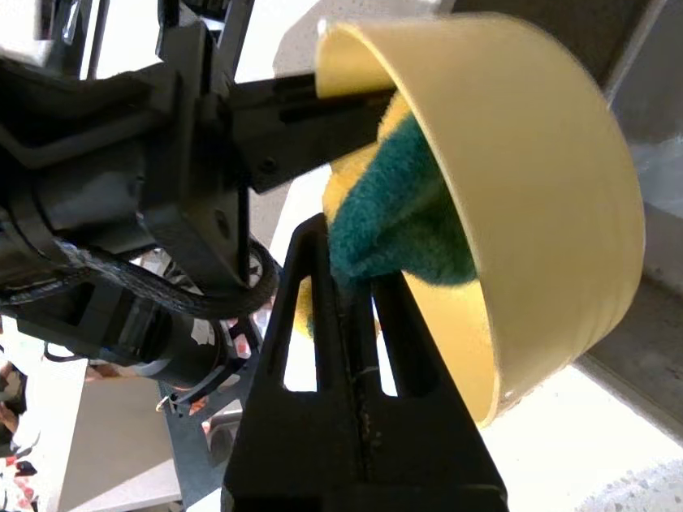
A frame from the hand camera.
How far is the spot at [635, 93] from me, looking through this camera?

46 centimetres.

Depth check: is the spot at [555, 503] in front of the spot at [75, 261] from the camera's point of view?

Nope.

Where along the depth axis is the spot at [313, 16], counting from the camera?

50 centimetres.

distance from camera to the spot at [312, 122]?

19 centimetres.

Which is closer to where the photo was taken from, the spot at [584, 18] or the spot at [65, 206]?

The spot at [65, 206].

